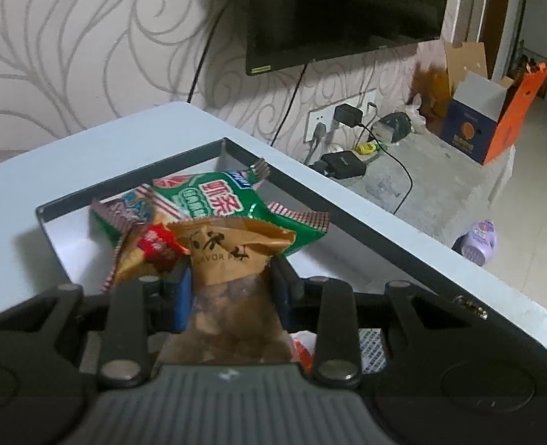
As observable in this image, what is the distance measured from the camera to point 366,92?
104.3cm

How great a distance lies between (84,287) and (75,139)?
218 millimetres

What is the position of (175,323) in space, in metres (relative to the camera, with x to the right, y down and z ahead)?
(-0.029, 0.031, 0.107)

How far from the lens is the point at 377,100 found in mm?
1123

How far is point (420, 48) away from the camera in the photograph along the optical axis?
120.2 cm

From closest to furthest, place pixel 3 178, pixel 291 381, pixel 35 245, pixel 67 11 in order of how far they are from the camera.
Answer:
pixel 291 381
pixel 35 245
pixel 3 178
pixel 67 11

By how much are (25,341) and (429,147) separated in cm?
130.8

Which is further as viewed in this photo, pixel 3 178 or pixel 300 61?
pixel 300 61

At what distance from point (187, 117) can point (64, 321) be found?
0.386 metres

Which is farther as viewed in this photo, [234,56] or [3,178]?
[234,56]

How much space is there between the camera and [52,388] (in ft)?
0.168

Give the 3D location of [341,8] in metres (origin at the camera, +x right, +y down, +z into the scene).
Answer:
(0.148, -0.420, 0.645)

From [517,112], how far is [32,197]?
148.5cm

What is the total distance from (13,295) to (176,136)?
244 mm

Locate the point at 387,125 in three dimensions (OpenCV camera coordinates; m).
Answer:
(0.387, -0.312, 1.170)

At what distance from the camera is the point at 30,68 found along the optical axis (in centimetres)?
37.8

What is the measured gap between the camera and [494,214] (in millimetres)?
1751

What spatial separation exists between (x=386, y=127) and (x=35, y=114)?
1046mm

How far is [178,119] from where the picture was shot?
41.6 cm

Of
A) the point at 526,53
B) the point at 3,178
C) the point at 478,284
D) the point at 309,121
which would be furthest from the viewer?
the point at 526,53

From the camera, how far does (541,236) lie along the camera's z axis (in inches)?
64.84

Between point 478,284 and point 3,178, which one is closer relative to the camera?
point 478,284

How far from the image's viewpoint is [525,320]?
23.7 cm
